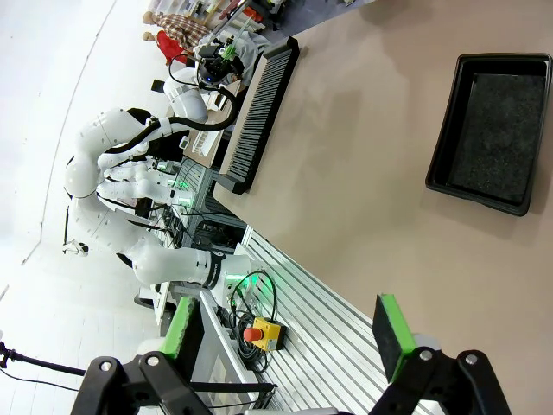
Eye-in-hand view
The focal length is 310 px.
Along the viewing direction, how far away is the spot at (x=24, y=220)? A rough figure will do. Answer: Around 4.2 m.
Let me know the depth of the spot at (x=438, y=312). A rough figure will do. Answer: Around 0.3 m.
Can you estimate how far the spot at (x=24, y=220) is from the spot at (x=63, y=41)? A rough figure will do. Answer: Around 3.1 m.
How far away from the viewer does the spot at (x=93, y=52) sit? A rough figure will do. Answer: Around 3.9 m.
